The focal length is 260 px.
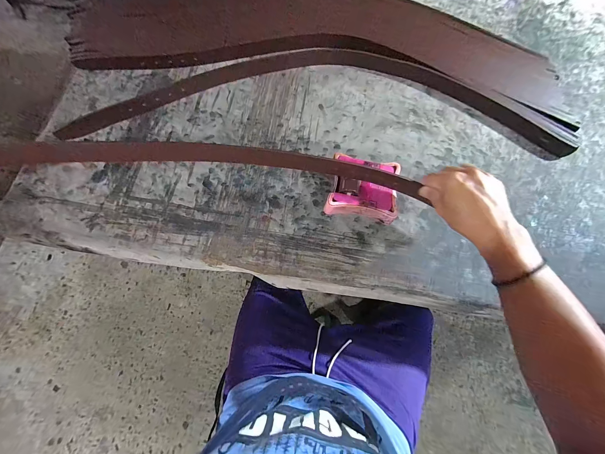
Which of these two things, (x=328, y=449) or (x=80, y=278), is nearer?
(x=328, y=449)

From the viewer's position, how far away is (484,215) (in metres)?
0.30

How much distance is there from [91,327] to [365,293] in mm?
1242

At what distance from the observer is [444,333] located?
1.11 m

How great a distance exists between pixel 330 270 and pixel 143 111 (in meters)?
0.45

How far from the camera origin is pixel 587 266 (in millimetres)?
445

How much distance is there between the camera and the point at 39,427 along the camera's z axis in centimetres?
97.5

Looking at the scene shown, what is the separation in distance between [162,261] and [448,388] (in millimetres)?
1192

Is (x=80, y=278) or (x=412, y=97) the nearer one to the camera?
(x=412, y=97)

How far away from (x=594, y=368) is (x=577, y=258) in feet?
1.01

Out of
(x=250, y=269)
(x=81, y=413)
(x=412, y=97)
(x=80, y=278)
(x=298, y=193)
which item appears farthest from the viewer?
(x=80, y=278)

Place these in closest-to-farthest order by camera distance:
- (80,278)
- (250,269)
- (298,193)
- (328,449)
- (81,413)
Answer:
(328,449) → (250,269) → (298,193) → (81,413) → (80,278)

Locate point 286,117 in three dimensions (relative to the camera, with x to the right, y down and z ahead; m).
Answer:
(-0.032, -0.214, 0.512)

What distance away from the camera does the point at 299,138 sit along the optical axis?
19.62 inches

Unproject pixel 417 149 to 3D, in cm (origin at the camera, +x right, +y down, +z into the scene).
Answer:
(22.2, -15.0, 50.5)

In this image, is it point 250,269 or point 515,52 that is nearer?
point 250,269

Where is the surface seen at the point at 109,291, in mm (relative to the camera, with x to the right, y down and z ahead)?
(-850, 283, 1148)

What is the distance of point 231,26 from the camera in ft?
2.14

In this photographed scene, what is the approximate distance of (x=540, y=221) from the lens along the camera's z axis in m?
0.47

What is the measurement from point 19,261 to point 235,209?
1.36m

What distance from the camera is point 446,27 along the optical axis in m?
0.61

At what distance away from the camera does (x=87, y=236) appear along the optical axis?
1.347 feet

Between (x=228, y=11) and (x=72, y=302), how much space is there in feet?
4.21
